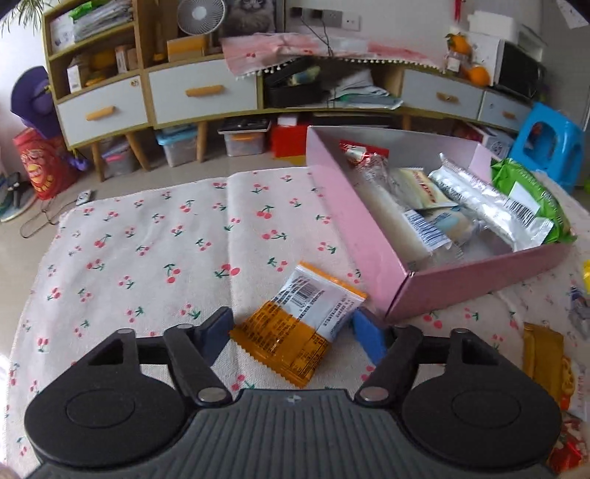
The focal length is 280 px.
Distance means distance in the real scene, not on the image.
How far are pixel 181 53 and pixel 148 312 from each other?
88.6 centimetres

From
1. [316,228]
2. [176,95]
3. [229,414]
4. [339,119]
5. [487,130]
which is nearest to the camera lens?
[229,414]

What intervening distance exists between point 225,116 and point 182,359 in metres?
0.950

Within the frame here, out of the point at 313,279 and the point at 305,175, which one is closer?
the point at 313,279

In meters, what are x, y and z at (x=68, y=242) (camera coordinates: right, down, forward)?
(-0.217, -0.008, 0.201)

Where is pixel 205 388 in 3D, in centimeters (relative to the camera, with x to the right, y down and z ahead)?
(-2.2, 3.6, 6.2)

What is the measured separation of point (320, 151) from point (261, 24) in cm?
102.5

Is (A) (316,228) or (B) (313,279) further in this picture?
(A) (316,228)

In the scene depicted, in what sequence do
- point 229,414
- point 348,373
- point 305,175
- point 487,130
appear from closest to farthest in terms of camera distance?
point 229,414, point 348,373, point 305,175, point 487,130

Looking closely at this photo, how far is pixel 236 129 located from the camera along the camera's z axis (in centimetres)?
90.6

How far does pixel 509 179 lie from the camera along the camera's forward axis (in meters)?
0.197

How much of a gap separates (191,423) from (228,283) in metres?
0.133

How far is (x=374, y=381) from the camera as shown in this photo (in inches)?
2.58

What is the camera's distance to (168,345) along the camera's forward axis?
84 mm

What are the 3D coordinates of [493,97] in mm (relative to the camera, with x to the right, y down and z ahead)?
(978, -744, 904)

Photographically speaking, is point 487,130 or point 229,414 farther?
point 487,130

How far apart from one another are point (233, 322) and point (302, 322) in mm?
38

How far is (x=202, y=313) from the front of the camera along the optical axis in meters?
0.162

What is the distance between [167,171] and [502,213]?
3.461ft

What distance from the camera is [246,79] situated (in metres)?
0.775

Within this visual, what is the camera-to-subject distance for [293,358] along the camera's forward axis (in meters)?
0.130

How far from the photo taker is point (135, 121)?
778mm

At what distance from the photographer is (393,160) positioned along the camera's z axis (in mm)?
296
